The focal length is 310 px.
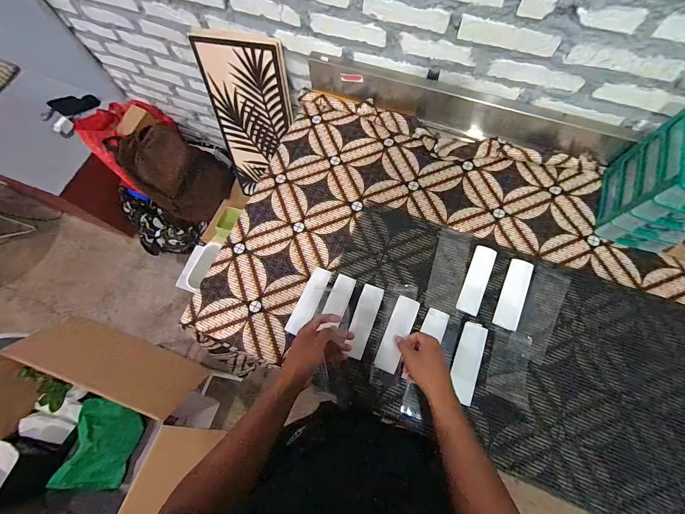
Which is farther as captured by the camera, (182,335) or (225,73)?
(182,335)

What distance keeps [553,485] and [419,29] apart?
0.942m

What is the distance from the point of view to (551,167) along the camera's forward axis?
0.763m

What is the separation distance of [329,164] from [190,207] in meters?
0.921

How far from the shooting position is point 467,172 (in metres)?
0.790

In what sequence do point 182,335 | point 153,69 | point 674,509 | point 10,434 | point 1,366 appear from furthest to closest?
1. point 182,335
2. point 153,69
3. point 10,434
4. point 1,366
5. point 674,509

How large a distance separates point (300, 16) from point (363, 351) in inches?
32.21

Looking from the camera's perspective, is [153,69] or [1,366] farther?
[153,69]

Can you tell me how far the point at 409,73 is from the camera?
30.81 inches

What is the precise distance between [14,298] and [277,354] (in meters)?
2.105

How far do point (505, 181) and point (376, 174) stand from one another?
0.323 meters

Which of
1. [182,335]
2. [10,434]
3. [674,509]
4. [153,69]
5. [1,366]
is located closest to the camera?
[674,509]

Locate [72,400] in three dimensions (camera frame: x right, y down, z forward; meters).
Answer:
(-0.791, 0.420, 0.898)

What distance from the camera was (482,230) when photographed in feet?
2.377

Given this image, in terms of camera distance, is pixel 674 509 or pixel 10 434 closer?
pixel 674 509

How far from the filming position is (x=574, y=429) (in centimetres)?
57.4

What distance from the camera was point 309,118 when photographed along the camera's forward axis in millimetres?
873

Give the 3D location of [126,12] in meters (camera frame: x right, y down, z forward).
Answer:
(-0.717, -0.812, 1.020)

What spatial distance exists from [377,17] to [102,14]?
3.379 feet

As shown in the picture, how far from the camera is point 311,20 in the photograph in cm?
76.2

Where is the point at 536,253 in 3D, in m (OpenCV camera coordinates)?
(0.444, -0.007, 0.701)

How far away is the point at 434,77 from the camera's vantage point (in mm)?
774

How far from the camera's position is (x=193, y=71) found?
3.784ft
